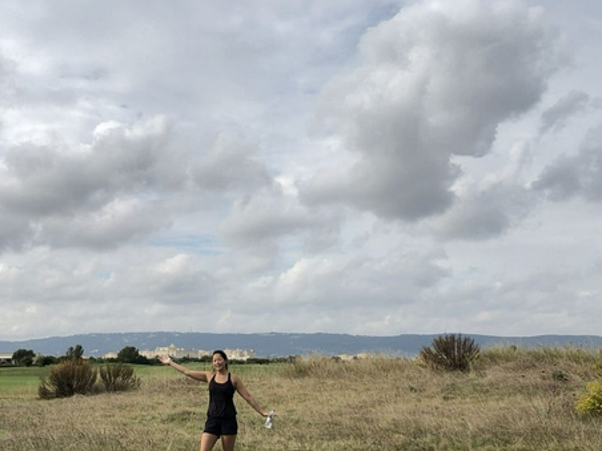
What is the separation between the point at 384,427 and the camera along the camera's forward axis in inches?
573

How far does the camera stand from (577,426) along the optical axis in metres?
14.9

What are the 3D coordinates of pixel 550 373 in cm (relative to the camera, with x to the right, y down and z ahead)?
(780, 470, 2443)

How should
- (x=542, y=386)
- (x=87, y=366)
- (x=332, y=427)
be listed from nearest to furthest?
(x=332, y=427)
(x=542, y=386)
(x=87, y=366)

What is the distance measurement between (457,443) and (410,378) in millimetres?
13910

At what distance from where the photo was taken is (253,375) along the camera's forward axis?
3318 centimetres

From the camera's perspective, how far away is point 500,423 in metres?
15.0

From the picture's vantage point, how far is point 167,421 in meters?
16.8

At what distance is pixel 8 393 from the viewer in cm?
2699

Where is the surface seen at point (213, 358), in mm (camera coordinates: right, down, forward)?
(-1294, 1973, 10802)

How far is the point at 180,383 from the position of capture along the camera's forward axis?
29.8 m

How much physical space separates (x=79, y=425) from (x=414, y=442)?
22.9ft

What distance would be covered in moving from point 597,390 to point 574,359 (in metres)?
10.8

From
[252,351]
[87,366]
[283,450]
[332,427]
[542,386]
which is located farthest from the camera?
[252,351]

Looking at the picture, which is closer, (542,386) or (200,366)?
(542,386)

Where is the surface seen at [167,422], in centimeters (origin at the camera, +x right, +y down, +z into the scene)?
(-307, 453, 1662)

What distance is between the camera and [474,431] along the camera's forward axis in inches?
562

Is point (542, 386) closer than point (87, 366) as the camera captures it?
Yes

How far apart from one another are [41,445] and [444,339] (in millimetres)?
20344

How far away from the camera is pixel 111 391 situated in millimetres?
27549

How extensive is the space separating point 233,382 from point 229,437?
30.4 inches

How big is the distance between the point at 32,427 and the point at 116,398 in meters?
8.59

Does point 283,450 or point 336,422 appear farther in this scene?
point 336,422
